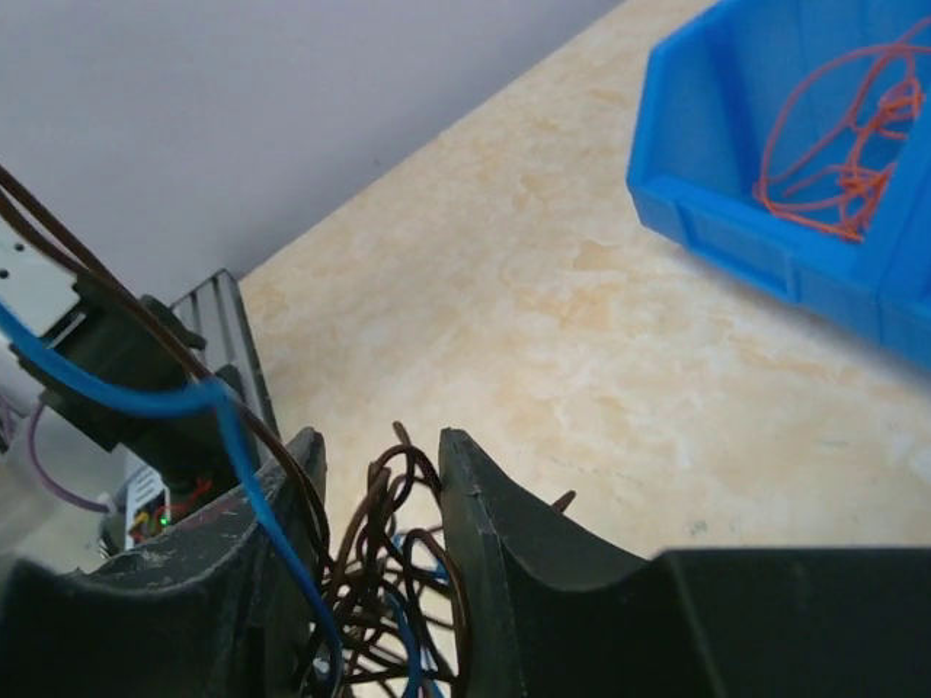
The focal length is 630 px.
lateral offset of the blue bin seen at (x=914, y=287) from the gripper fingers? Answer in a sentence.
The horizontal offset in the image from the tool tip to the blue bin seen at (x=914, y=287) is 179mm to the right.
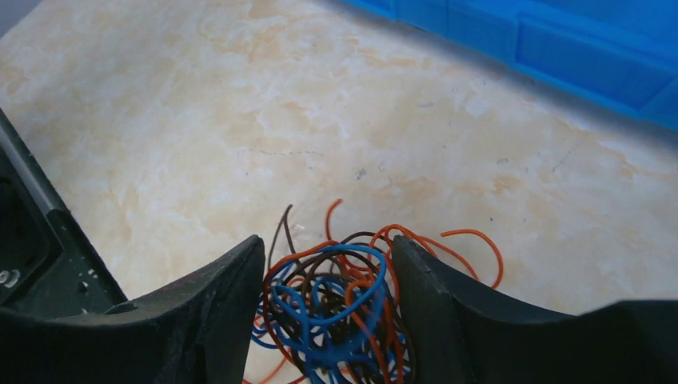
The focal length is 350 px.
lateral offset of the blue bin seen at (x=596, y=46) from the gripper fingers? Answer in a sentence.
The horizontal offset in the image from the tool tip to the blue bin seen at (x=596, y=46) is 121mm to the right.
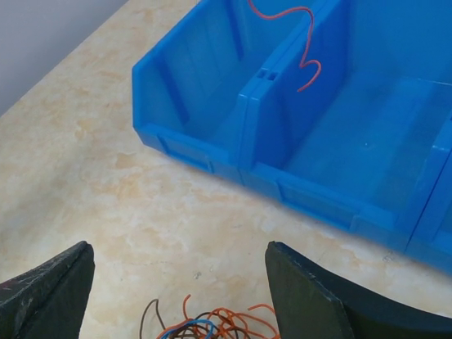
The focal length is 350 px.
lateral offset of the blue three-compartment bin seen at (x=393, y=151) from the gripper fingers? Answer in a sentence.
The horizontal offset in the image from the tool tip to the blue three-compartment bin seen at (x=393, y=151) is 210mm to the right.
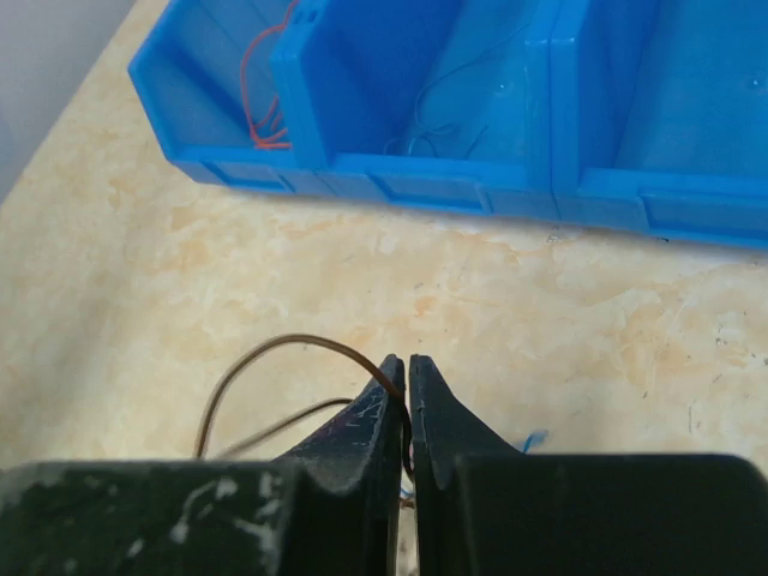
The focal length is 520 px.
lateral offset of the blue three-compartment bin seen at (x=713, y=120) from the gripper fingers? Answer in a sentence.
The horizontal offset in the image from the tool tip to the blue three-compartment bin seen at (x=713, y=120) is 168mm to the right.
